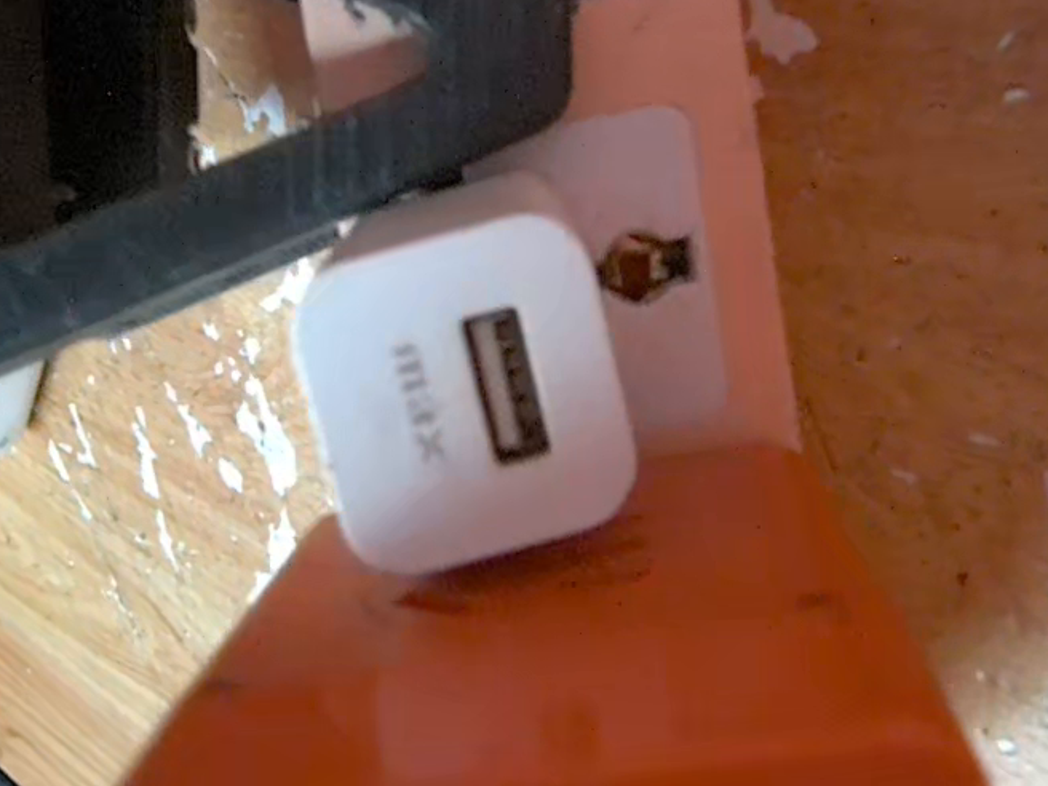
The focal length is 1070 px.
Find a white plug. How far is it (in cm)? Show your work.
Location: (464, 371)
Opposite edges: (316, 415), (610, 334)
Size in pixels = sqrt((610 - 316)^2 + (415 - 334)^2) = 305 px
Physical size: about 2.7 cm
Distance = focal length * physical size / size in pixels = 1070 * 2.7 / 305 = 9.5 cm
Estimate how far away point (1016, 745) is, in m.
0.138
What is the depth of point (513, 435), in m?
0.098
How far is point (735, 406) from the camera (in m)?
0.122
